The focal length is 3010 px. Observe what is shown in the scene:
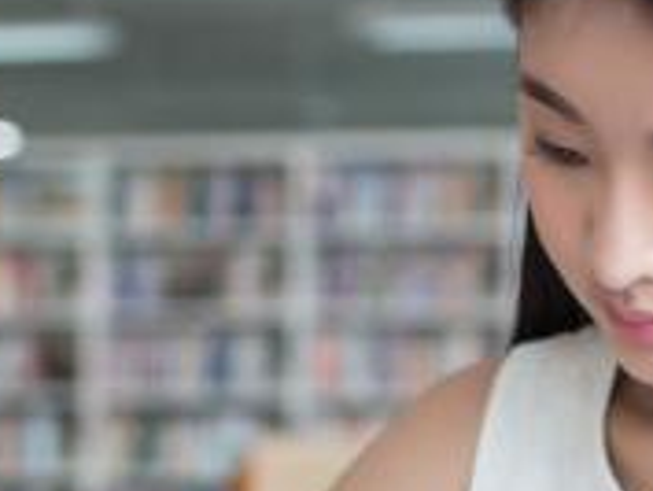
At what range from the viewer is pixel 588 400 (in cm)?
120

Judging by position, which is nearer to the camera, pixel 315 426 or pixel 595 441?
pixel 595 441

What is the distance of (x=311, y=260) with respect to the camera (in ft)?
31.0

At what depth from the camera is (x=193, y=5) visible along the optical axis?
8564mm

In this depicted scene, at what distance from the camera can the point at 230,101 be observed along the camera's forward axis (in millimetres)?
9495

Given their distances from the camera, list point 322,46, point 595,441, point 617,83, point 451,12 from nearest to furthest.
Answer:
point 617,83, point 595,441, point 451,12, point 322,46

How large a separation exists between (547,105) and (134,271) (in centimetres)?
870

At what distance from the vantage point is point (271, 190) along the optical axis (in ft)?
31.2

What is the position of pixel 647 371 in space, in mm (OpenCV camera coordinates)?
(110, 43, 1034)

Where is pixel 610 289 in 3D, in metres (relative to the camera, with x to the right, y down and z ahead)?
(0.09, 0.01, 1.01)

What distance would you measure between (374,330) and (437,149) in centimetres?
61

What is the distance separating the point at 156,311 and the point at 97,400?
37cm

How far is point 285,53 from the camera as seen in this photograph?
9.09m

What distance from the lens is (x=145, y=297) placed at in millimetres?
9666

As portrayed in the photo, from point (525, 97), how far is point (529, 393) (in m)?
0.22

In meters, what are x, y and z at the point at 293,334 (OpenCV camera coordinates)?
(-0.10, 0.28, 9.49)

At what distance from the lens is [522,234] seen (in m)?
1.23

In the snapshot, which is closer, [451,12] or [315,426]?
[451,12]

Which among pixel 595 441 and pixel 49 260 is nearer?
pixel 595 441

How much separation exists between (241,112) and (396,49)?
2.93 ft

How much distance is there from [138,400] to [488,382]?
8.57 meters

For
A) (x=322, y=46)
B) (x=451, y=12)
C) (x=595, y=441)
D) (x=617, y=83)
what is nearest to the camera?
(x=617, y=83)

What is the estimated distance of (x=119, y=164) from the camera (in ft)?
31.4
